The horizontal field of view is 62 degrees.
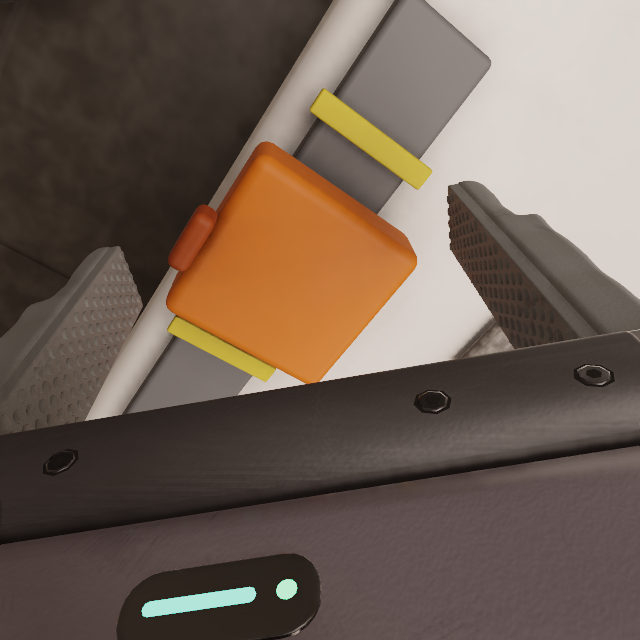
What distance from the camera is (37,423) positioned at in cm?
11.8

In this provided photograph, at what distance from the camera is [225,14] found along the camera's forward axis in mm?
844

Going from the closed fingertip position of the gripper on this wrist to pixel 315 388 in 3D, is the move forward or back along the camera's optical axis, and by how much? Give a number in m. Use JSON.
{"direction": "back", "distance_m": 0.108}

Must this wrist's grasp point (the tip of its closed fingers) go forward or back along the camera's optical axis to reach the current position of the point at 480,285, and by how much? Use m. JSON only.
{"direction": "back", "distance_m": 0.029}

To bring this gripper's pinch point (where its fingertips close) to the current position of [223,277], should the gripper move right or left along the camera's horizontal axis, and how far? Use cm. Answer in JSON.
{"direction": "left", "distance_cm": 2.7}

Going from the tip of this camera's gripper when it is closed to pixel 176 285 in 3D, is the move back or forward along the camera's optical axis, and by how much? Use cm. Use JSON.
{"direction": "forward", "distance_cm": 2.8}

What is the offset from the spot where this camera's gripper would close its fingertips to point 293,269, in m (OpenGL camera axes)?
(0.001, -0.005, -0.024)

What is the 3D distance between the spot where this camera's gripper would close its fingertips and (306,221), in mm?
19

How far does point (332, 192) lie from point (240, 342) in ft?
0.236

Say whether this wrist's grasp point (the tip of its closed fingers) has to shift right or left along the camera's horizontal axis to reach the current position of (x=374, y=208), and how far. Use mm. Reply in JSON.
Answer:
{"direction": "right", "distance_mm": 35}

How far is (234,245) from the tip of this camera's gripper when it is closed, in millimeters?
28

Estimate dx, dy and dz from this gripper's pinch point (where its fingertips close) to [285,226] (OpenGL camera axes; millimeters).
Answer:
(-2, 10, -15)

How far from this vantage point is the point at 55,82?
0.882m

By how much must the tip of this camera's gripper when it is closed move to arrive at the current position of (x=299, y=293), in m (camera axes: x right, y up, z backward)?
(0.003, -0.014, -0.029)

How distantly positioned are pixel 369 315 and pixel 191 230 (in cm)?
7.9

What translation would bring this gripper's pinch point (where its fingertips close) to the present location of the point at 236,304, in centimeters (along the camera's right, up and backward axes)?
(-2.3, -1.9, -3.0)

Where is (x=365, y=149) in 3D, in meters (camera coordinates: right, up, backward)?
(0.018, 0.069, -0.215)

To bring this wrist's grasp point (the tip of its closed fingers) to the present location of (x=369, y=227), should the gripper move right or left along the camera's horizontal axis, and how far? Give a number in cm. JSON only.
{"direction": "right", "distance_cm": 3.0}

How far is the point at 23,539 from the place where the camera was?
0.210 feet

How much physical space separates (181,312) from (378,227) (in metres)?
0.085
